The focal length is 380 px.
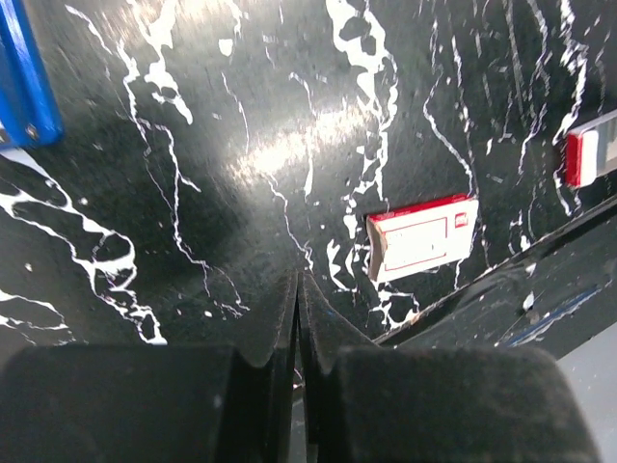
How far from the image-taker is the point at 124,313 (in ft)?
0.62

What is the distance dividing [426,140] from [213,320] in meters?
0.16

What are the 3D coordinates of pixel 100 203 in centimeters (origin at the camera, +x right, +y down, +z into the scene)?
(-9.0, -1.4, 16.8)

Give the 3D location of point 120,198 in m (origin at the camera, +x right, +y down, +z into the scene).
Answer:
(-0.082, -0.016, 0.170)

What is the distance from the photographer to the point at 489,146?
229 millimetres

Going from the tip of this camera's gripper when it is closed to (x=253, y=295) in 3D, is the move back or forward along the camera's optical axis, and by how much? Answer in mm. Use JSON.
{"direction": "forward", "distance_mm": 62}

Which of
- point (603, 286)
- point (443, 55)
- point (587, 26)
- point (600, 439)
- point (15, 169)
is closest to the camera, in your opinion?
point (15, 169)

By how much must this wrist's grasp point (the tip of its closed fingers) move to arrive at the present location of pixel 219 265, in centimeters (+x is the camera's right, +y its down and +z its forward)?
(-4.1, -0.2, 4.9)

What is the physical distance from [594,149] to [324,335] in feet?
0.85

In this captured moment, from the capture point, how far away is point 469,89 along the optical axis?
210 mm

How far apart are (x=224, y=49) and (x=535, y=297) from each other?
11.52 inches

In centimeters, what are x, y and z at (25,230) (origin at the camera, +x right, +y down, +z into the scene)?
(-12.0, -0.2, 16.2)

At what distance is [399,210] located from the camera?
0.718ft

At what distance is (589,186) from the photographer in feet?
0.89

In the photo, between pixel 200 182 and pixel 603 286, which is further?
pixel 603 286

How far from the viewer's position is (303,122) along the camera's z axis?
18.6cm

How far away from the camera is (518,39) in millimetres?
209

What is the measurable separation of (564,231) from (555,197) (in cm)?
3.6

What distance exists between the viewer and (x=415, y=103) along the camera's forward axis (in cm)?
20.2

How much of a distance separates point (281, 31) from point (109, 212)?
11.3 centimetres

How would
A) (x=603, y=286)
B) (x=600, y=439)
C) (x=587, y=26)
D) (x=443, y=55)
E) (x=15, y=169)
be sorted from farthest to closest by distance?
1. (x=600, y=439)
2. (x=603, y=286)
3. (x=587, y=26)
4. (x=443, y=55)
5. (x=15, y=169)

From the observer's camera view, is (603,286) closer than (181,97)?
No

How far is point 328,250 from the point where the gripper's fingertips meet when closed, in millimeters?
70

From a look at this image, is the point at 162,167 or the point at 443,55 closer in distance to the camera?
the point at 162,167

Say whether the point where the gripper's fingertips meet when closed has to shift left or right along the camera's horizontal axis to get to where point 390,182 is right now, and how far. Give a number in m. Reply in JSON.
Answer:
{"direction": "right", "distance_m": 0.053}

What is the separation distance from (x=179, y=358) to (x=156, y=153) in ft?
0.50

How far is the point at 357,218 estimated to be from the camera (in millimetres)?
216
